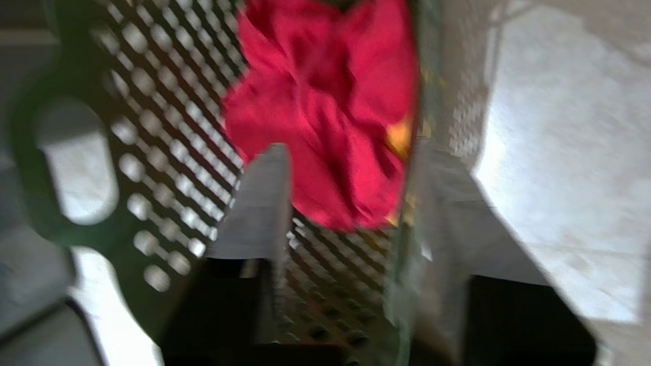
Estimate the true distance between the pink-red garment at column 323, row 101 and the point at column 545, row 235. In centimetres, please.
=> 36.8 centimetres
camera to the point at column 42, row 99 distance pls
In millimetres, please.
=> 297 millimetres
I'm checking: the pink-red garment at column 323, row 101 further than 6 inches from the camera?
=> yep
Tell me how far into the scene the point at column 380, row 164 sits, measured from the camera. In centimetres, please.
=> 36.4 centimetres
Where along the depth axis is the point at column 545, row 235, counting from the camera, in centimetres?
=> 52.4 centimetres
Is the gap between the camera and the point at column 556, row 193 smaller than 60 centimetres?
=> yep
